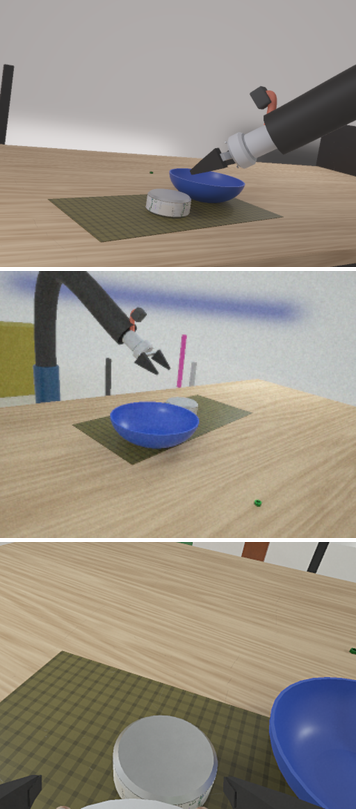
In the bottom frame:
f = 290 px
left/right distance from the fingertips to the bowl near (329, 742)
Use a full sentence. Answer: Lining my fingers up with the bowl near (329, 742) takes a sideways move of 19 centimeters to the right.
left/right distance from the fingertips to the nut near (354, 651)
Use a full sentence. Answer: Lining my fingers up with the nut near (354, 651) takes a sideways move of 32 centimeters to the right.
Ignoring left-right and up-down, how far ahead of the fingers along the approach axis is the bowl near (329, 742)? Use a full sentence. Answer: Along where the gripper points, the separation between its tips and the bowl near (329, 742) is 14 centimeters.
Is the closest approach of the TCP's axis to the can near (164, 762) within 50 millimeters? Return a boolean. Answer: True
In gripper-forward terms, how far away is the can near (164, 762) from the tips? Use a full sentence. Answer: To be level with the can near (164, 762), the gripper must still advance 8 centimeters.
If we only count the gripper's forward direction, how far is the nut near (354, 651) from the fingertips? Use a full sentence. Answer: Along the tool axis, the nut near (354, 651) sits beyond the tool tip by 28 centimeters.
